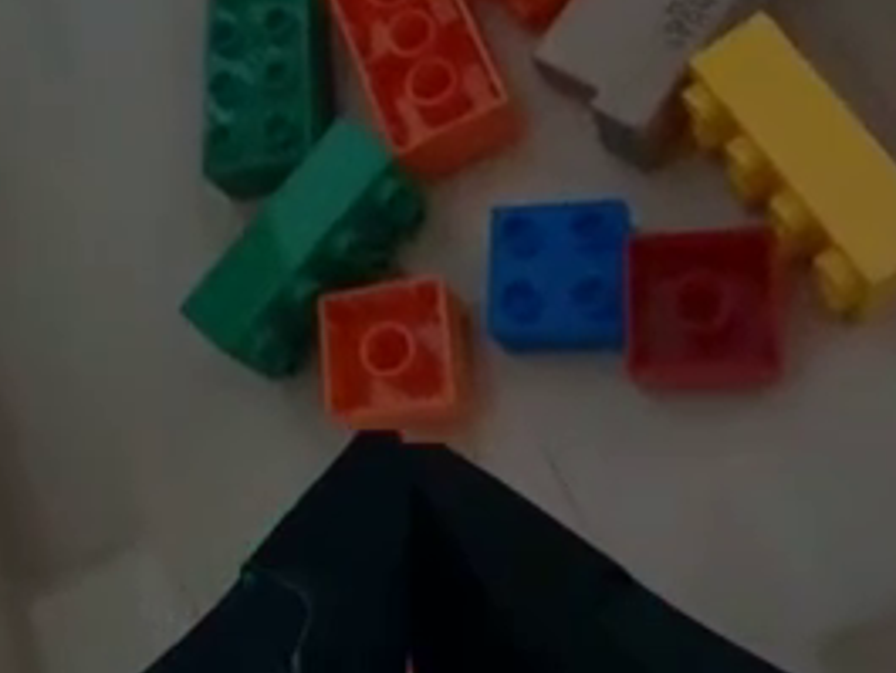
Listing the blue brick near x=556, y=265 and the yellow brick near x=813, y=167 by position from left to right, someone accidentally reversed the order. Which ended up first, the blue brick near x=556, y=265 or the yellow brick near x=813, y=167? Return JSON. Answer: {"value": "the yellow brick"}
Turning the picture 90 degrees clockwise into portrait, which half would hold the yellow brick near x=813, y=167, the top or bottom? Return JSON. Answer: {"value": "bottom"}
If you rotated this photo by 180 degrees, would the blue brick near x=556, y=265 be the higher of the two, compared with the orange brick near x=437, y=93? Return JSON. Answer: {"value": "yes"}
